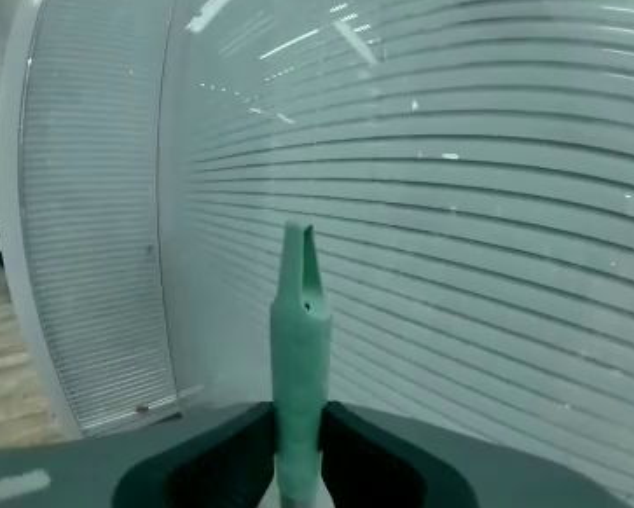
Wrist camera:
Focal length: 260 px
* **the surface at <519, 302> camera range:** 0.189 metres
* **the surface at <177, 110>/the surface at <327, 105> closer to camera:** The surface at <327, 105>
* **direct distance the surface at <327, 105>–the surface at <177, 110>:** 0.572 metres
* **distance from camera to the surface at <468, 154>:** 0.208 metres
